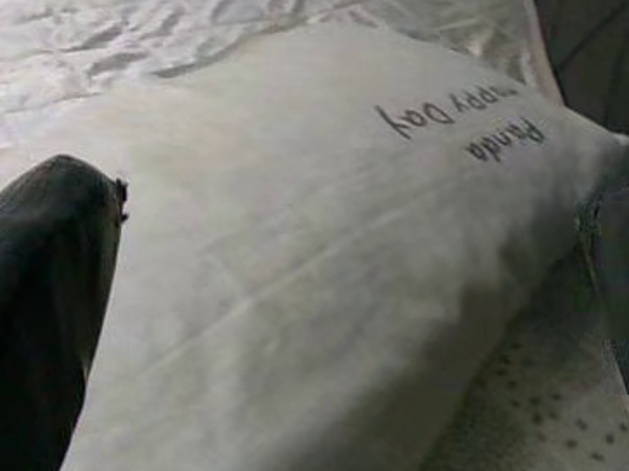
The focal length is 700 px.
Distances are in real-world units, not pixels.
Question: Give me the direct distance from the point at (366,333) to the point at (624,191).
Answer: about 10.0 in

Question: Give me the direct distance from the point at (170,42) to the point at (165,38).
Answer: about 0.3 in

Question: Give me the direct distance from the point at (622,63) to the point at (392,127).
Answer: about 12.6 in

Question: Is it more than 30 in from the camera to the point at (392,127)?
Answer: nope

Question: Looking at this photo, what's the depth of the point at (61,23)?
Answer: about 30.0 in

